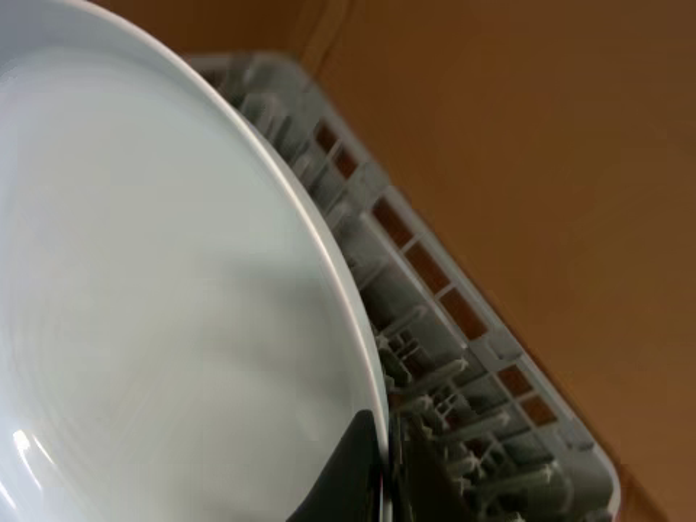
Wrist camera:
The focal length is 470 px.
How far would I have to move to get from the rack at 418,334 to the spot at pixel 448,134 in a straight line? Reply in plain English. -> The rack at 418,334 and the spot at pixel 448,134 are 206 mm apart.
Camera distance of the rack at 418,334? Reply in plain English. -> The distance from the camera to the rack at 418,334 is 439 mm.
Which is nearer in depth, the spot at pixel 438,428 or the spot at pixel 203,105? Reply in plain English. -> Looking at the spot at pixel 438,428 and the spot at pixel 203,105, the camera sits closer to the spot at pixel 203,105.
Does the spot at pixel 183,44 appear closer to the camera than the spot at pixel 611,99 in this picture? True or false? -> False.
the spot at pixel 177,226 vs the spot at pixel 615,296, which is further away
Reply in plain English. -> Of the spot at pixel 177,226 and the spot at pixel 615,296, the one with the larger depth is the spot at pixel 615,296.
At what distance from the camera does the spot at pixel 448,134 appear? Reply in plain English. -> The z-distance from the camera to the spot at pixel 448,134 is 476 mm.
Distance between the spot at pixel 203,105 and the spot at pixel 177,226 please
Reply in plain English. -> The segment joining the spot at pixel 203,105 and the spot at pixel 177,226 has a length of 31 mm.
